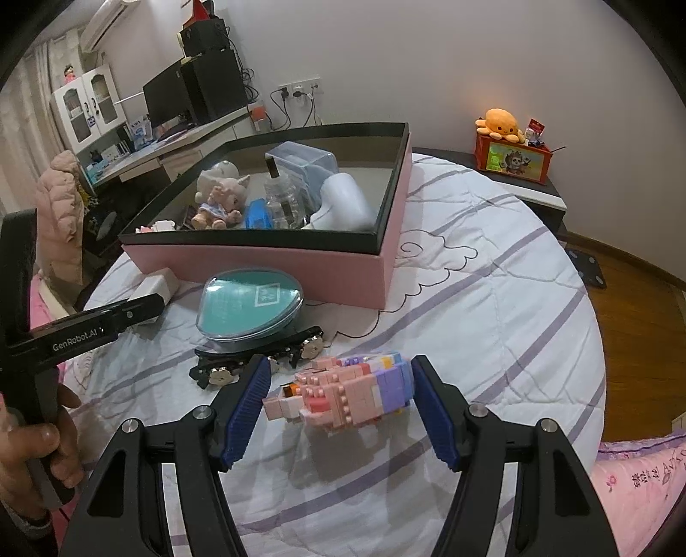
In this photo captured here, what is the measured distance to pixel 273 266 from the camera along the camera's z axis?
16.8cm

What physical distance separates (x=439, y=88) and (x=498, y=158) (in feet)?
1.37

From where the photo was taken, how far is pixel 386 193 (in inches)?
6.10

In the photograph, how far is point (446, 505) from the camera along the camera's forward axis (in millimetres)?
87

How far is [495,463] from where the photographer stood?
0.05 meters

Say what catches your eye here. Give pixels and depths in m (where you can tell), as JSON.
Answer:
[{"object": "orange plush", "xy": [500, 124], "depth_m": 0.718}, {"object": "black hair clip", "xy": [239, 357], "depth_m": 0.150}, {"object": "pink box", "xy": [343, 274], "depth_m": 0.155}, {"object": "teal-lidded clear case", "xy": [250, 301]}]

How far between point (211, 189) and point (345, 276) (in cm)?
23.0

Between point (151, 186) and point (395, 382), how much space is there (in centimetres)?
266.5

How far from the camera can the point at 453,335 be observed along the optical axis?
0.15m

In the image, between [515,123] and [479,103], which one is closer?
[515,123]

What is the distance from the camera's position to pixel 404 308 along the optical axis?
168mm

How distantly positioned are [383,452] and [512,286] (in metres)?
0.14

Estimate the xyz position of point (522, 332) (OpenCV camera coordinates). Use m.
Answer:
(0.118, 0.025, 0.139)

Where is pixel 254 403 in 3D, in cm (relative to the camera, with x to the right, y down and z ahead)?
(-3.2, 4.1, 9.0)

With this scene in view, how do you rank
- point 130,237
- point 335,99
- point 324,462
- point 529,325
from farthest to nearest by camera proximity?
point 335,99
point 130,237
point 529,325
point 324,462

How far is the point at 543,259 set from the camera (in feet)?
0.56

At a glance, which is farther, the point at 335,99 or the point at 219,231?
the point at 335,99

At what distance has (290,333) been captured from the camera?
164 millimetres
